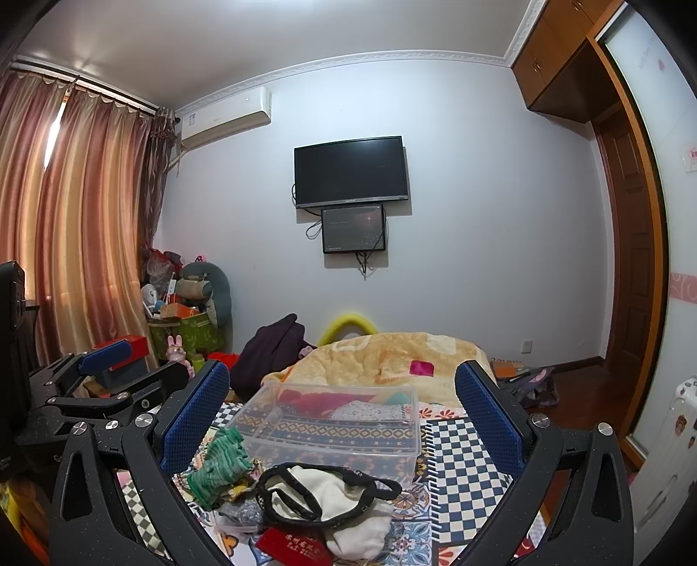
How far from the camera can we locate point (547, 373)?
1181 mm

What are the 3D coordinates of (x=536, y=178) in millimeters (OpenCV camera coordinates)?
(1393, -789, 1418)

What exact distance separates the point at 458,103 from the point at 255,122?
59.91 inches

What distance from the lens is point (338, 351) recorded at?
1.012 metres

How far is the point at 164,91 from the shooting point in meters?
1.477

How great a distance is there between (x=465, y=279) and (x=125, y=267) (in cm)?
236.6

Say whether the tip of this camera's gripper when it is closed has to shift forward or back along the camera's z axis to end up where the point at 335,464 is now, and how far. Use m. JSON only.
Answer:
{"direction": "forward", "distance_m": 0.142}

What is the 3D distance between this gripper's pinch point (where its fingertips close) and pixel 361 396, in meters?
0.324

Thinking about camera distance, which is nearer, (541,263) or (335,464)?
(335,464)

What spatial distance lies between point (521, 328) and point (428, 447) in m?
1.683

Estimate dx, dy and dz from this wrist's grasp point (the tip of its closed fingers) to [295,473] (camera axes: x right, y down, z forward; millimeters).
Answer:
(-52, 172, 122)

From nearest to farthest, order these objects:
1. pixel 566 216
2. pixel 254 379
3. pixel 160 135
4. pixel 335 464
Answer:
pixel 335 464, pixel 254 379, pixel 566 216, pixel 160 135

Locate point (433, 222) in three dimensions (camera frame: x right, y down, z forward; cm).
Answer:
(59.5, -42.8, 161.5)

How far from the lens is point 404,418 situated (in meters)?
0.417

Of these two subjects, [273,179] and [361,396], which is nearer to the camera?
[361,396]

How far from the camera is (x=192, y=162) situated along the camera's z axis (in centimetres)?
190.4

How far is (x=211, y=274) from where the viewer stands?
6.025 feet

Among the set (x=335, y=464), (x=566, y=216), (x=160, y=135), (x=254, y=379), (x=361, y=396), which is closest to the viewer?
(x=335, y=464)

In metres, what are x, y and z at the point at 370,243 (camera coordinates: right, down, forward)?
(0.184, -0.283, 1.637)

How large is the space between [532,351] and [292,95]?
266.5 cm

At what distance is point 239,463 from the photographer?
238 millimetres

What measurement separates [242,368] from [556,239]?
2093 mm

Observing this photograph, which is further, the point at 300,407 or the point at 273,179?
the point at 273,179

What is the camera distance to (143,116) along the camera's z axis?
1541 millimetres

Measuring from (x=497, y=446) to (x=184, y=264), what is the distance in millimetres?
2371

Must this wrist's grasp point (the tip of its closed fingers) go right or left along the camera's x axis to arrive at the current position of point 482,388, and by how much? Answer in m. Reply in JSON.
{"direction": "right", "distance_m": 0.054}

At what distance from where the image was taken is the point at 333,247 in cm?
168.2
